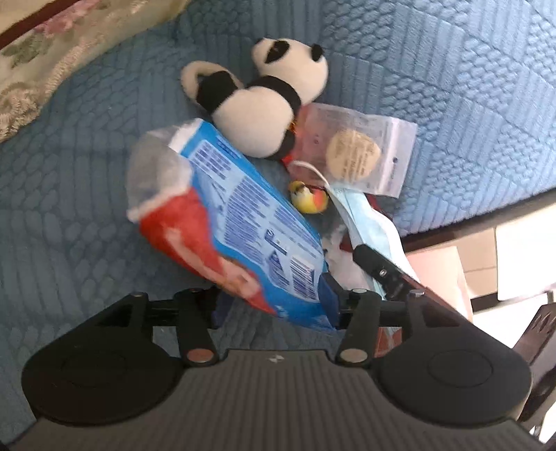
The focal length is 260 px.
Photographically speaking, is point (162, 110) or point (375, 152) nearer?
point (162, 110)

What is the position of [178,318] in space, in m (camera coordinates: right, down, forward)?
(-0.033, 0.034, 0.078)

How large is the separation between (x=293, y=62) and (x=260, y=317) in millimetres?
194

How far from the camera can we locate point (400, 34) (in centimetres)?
15.3

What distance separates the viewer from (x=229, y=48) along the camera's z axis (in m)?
0.197

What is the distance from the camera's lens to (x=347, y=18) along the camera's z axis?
0.159 m

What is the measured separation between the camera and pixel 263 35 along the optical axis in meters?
0.185

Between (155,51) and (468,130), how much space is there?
0.289 meters

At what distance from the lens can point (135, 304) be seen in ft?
0.270

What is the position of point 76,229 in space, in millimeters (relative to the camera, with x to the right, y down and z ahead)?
(-114, 7, 116)

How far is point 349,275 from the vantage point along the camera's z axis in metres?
0.247

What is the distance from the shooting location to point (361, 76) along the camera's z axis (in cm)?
19.7

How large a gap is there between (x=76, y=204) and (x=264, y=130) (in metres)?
0.136

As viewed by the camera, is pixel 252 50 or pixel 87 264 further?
pixel 252 50

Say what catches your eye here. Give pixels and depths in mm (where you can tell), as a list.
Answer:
- small yellow-orange toy [309,201]: 235 mm
- panda plush [264,104]: 173 mm
- round puff [354,149]: 228 mm
- floral cushion [52,59]

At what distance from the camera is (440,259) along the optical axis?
27.6 centimetres

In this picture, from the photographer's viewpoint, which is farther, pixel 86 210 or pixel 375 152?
pixel 375 152

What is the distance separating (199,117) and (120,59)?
0.086m
